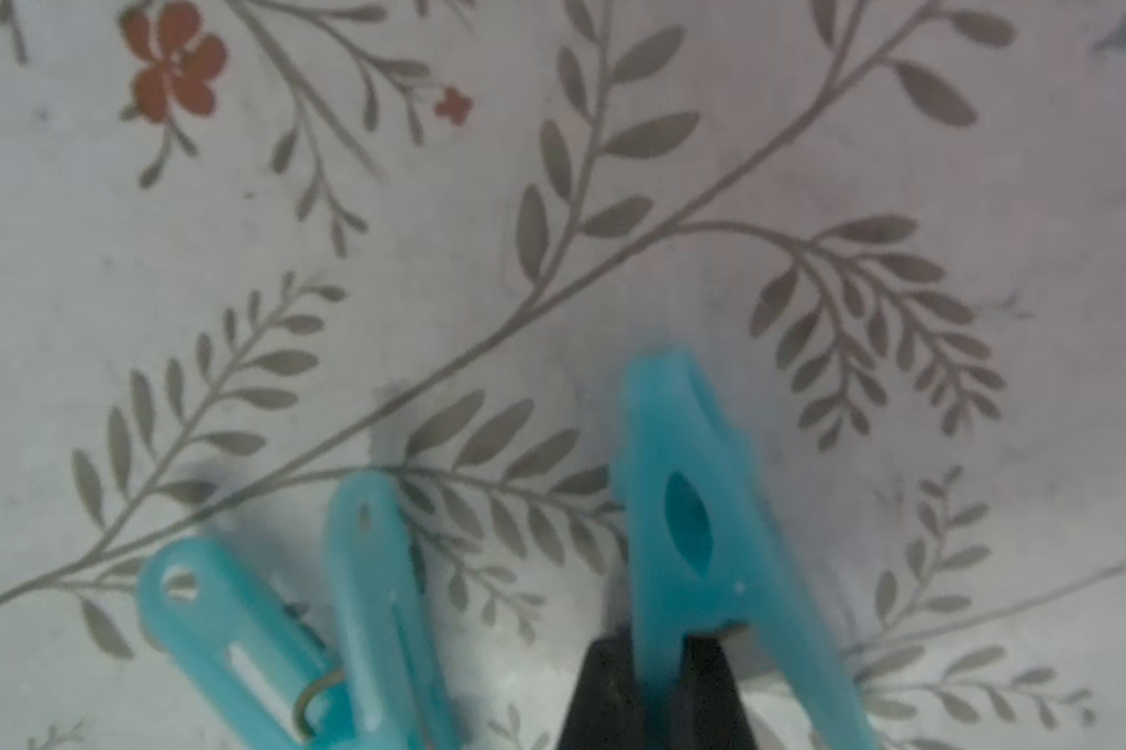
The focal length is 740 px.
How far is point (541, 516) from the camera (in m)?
0.096
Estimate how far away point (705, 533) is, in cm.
9.1
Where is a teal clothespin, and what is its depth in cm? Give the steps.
Pixel: (716, 574)
Edges: (633, 632), (793, 563)
Size in the image = √((793 - 633)² + (632 - 563)²) = 174 px
Actual size ≈ 2.1 cm
Depth = focal length × actual size / size in the image = 740 × 2.1 / 174 = 8.9 cm
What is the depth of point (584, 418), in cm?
9.2
